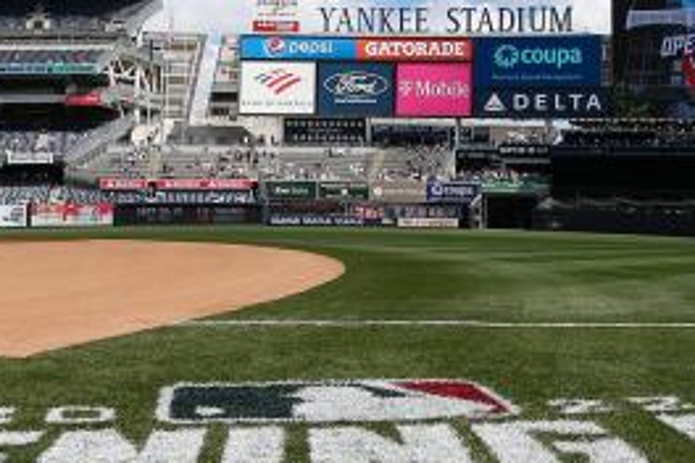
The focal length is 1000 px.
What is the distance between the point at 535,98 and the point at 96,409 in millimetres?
63911

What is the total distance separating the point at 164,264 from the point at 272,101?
4772 cm

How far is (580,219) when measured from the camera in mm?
57733

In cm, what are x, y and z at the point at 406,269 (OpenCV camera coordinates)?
(152, 100, 2579)

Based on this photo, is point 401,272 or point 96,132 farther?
point 96,132

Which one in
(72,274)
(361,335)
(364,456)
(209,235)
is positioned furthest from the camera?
(209,235)

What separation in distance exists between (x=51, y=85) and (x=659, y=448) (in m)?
78.7

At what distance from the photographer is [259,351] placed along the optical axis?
12051mm

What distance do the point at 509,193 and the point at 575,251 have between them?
104ft

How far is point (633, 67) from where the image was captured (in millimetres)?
65171

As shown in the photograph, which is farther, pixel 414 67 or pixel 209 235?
pixel 414 67

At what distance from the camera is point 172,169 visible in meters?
76.6

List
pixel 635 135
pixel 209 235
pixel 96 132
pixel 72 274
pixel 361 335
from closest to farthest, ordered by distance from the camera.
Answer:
pixel 361 335 < pixel 72 274 < pixel 209 235 < pixel 635 135 < pixel 96 132

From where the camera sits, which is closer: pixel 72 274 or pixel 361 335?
pixel 361 335

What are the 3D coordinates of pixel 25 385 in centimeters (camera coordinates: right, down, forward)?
(-318, 152, 979)

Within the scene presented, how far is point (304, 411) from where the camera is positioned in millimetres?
8698

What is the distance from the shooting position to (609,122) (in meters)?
66.6

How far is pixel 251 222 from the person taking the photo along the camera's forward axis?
64.8m

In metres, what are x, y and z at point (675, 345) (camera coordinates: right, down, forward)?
(4.09, 1.44, 12.46)

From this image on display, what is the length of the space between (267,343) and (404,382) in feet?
10.4

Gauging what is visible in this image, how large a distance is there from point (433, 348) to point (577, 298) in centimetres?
674

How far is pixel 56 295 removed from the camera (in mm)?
18824

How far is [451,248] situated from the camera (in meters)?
37.1
